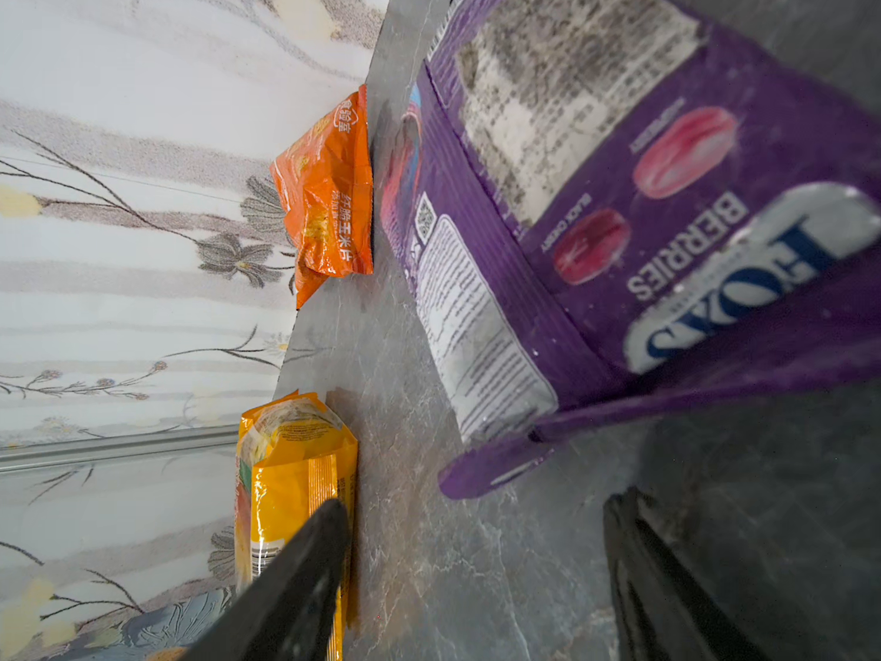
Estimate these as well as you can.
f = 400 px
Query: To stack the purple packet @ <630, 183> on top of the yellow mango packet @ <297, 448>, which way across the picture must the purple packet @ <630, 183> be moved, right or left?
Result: left
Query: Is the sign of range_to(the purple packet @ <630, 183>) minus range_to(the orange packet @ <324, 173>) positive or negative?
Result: negative
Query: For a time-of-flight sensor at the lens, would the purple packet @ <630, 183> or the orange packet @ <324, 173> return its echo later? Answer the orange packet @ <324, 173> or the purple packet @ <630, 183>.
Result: the orange packet
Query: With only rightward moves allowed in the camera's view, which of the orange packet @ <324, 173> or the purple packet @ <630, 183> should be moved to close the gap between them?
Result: the orange packet
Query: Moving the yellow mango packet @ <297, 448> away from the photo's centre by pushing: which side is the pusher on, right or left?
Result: right
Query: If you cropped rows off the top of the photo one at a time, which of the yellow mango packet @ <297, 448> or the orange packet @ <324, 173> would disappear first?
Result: the orange packet
